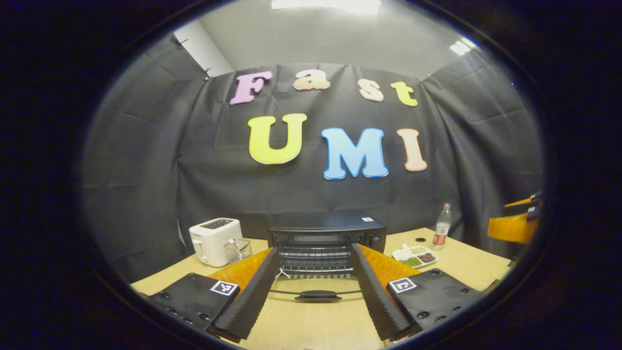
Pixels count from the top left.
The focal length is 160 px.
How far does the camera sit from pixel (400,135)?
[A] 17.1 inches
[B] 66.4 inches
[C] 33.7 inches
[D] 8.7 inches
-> [C] 33.7 inches
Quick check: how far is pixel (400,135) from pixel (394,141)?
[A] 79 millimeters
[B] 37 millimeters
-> [A] 79 millimeters
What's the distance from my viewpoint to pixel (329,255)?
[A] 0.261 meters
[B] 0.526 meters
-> [B] 0.526 meters
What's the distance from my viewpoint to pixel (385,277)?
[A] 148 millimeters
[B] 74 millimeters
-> [B] 74 millimeters
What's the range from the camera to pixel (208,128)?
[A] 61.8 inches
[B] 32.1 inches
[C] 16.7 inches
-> [B] 32.1 inches
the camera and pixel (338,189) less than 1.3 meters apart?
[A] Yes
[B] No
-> [A] Yes
